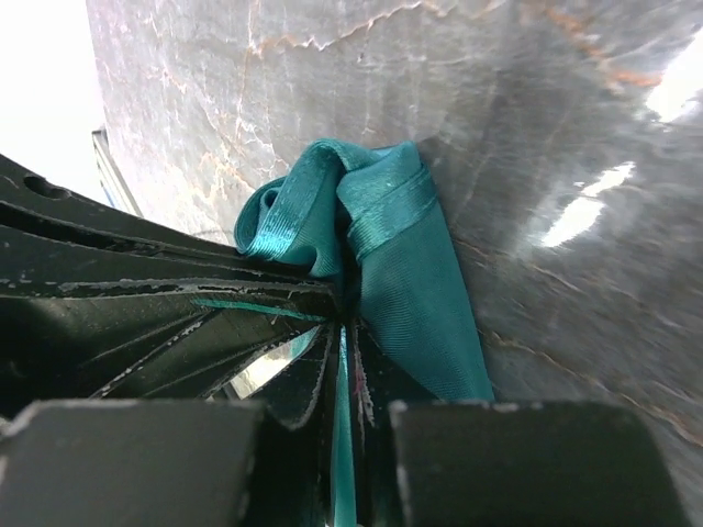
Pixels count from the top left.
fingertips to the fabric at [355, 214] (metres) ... 0.052
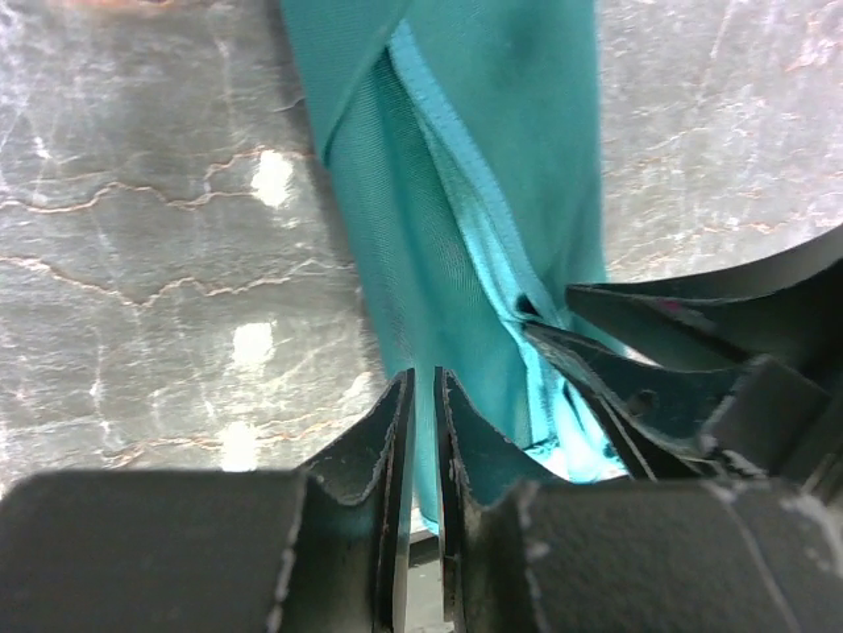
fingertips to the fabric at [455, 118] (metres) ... 0.077
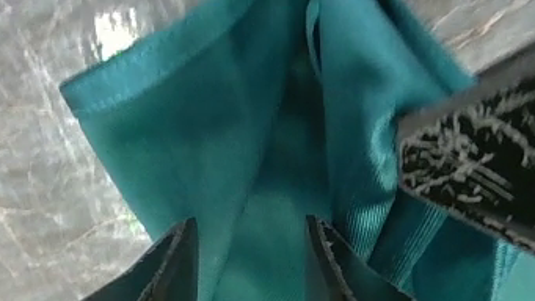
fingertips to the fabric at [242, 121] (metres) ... 0.028
